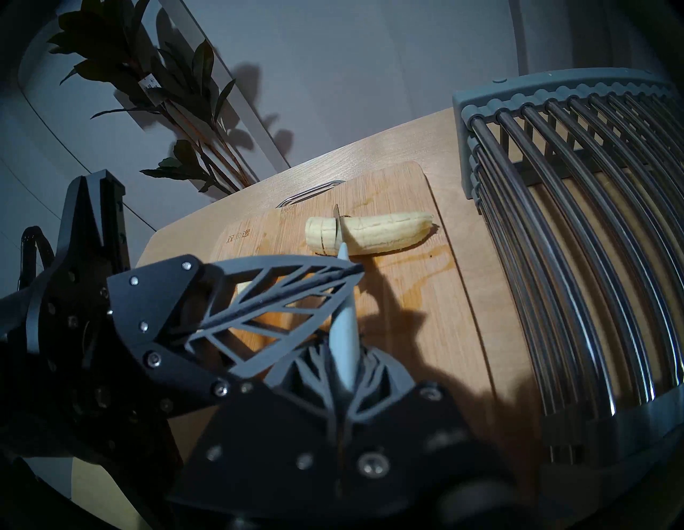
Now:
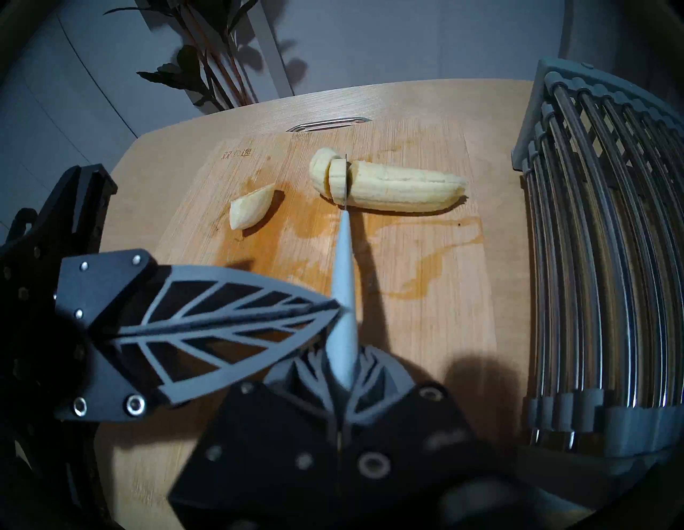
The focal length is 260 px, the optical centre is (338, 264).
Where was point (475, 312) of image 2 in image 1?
[458, 332]
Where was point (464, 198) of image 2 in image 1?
[435, 228]
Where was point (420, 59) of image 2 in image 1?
[392, 100]
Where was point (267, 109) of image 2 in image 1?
[260, 189]
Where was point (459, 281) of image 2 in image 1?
[439, 307]
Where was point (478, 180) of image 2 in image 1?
[446, 209]
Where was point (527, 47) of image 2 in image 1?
[485, 56]
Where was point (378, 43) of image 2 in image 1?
[350, 97]
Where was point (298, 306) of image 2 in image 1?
moved
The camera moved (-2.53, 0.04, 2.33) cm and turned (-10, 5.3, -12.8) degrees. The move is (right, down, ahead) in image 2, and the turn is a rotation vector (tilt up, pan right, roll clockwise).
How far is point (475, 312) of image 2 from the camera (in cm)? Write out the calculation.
Match in image 1: (458, 332)
Lens distortion: small
Corrected for the turn = (458, 332) rotated by (10, -5.3, 12.8) degrees = (415, 304)
Disparity in x = 415 - 475 = -60 px
Pixels from centre = 415 - 338 = 77 px
Depth = (focal length * move right - pixels from centre * move ahead) / disparity = (260 * (-2.53) - 77 * 2.33) / (-60) = (-657.8 - 179.41) / (-60) = -837.21 / (-60) = 14.0 cm
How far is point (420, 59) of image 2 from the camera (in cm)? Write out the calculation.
Match in image 1: (392, 100)
Lens distortion: too large to triangulate
Depth ≈ 114.0 cm
